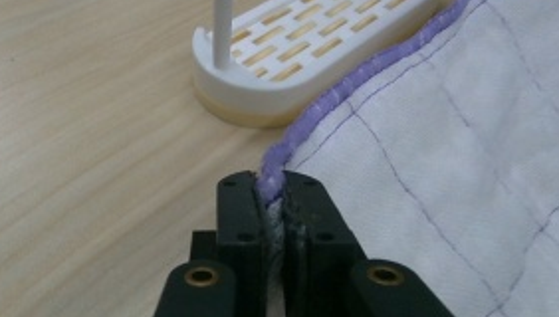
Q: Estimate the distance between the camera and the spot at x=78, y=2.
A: ~0.255 m
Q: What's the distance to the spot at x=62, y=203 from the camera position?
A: ~0.168 m
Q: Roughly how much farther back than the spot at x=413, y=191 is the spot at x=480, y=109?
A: ~0.033 m
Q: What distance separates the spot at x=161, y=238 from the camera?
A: ~0.164 m
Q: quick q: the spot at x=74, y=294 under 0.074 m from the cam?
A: nope
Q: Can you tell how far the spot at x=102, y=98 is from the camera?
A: ~0.208 m
